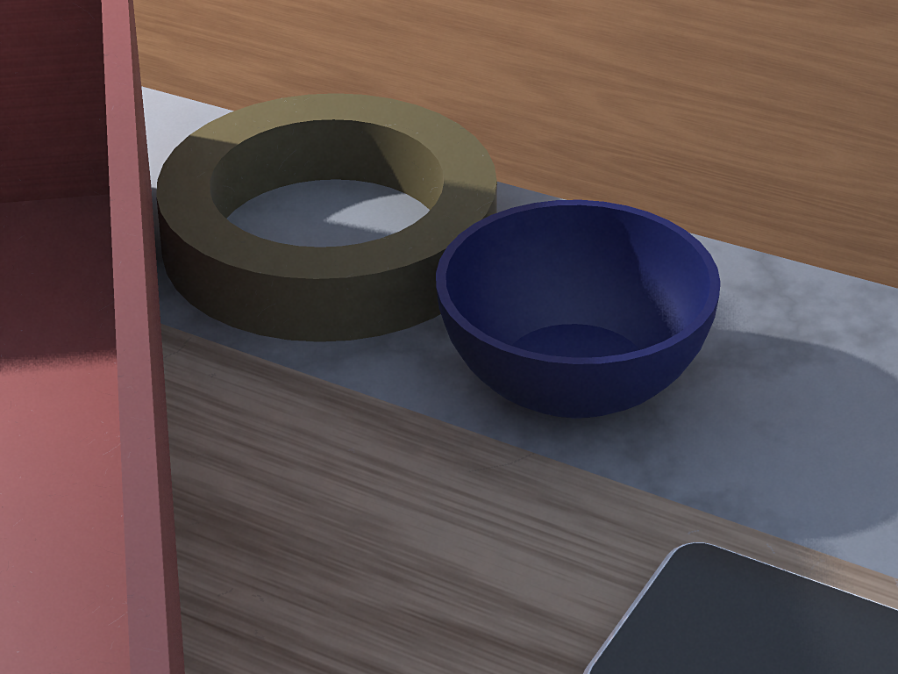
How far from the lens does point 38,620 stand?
2.058 feet

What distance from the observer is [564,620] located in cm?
63.0

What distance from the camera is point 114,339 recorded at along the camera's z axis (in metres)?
0.728

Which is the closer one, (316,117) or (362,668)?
(362,668)

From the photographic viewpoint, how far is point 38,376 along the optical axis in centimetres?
71.3

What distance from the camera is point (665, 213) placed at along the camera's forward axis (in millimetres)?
1039

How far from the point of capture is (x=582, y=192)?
3.459ft

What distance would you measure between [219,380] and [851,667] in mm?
219

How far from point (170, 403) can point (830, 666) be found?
0.219m

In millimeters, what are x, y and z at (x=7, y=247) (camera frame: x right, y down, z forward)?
(-145, -29, 769)

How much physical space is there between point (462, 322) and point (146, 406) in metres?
0.180

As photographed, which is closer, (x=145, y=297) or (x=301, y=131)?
(x=145, y=297)

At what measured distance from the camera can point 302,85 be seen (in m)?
1.096

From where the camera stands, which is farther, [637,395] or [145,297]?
[637,395]

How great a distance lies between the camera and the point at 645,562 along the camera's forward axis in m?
0.649

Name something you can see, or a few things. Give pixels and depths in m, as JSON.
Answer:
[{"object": "bowl", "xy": [577, 304], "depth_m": 0.733}]

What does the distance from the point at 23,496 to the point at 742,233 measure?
445 mm

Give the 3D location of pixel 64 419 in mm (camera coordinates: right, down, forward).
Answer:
(-114, 24, 696)
